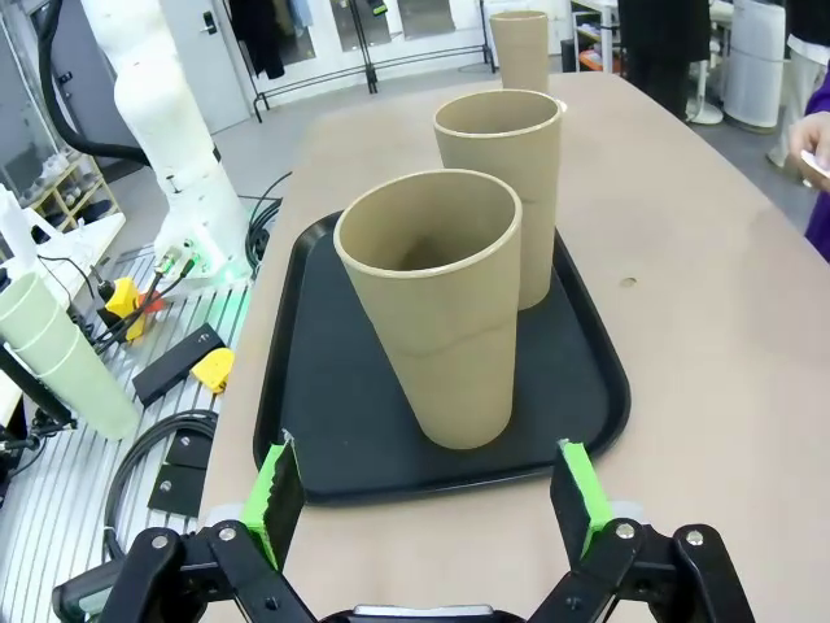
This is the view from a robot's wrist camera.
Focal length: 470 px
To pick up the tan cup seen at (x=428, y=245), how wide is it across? About 7 cm
